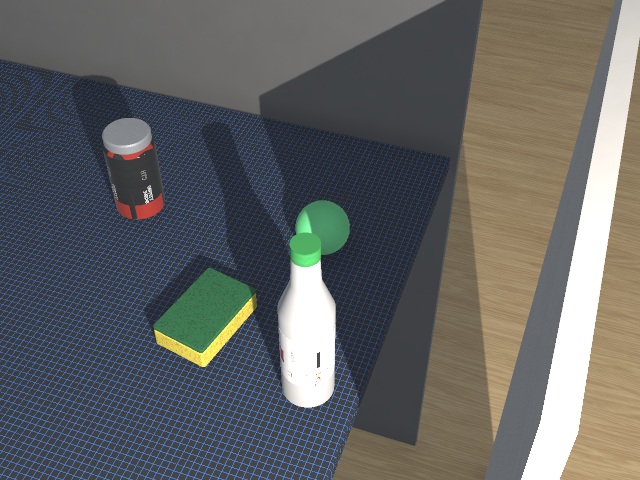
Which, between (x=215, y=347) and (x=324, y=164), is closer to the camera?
(x=215, y=347)

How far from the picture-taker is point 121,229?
1.141 meters

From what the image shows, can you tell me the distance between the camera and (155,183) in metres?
1.124

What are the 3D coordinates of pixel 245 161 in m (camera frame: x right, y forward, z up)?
(-0.111, 1.242, 0.116)

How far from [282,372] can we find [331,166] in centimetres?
40.6

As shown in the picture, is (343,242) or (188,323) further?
(343,242)

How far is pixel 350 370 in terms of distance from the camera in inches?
38.36

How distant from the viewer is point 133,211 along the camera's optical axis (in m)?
1.136

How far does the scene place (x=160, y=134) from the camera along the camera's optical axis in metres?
1.288

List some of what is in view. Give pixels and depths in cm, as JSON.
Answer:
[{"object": "sponge", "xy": [205, 316], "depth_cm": 98.9}, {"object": "bottle", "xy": [306, 327], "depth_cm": 84.0}]

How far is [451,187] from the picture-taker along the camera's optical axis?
130.0 centimetres

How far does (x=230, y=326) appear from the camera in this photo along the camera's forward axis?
99.4 cm

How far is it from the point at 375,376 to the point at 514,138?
1176 millimetres

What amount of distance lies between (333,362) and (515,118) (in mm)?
1930

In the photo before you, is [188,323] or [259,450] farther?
[188,323]

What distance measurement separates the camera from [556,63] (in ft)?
9.481

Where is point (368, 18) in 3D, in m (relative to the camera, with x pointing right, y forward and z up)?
(0.066, 1.147, 0.303)

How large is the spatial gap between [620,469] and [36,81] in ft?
4.605
